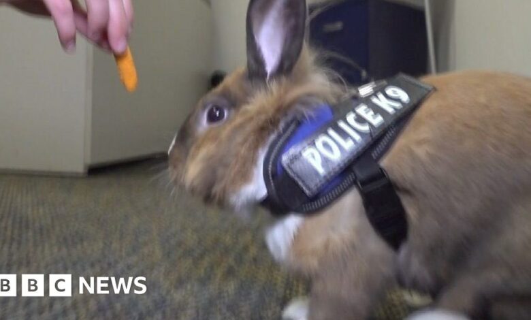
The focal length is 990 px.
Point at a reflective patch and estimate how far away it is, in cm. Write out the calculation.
Position in the image: (352, 133)
Opposite edges: (293, 178), (419, 81)
Apparent span = √((419 − 293)² + (178 − 81)²) = 159 px
Actual span ≈ 11.7 cm
Depth = focal length × actual span / apparent span = 990 × 11.7 / 159 = 72.8 cm
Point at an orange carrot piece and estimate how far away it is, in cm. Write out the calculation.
Position in the image: (127, 70)
Opposite edges: (123, 53), (132, 91)
Apparent span = √((132 − 123)² + (91 − 53)²) = 39 px
Actual span ≈ 3.0 cm
Depth = focal length × actual span / apparent span = 990 × 3.0 / 39 = 76.2 cm
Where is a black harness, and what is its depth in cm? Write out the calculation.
Position in the image: (345, 156)
Opposite edges: (273, 213), (431, 86)
Apparent span = √((431 − 273)² + (213 − 86)²) = 203 px
Actual span ≈ 15.0 cm
Depth = focal length × actual span / apparent span = 990 × 15.0 / 203 = 73.2 cm
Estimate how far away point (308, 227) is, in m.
0.733
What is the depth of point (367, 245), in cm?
71.6
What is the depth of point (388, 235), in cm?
71.4
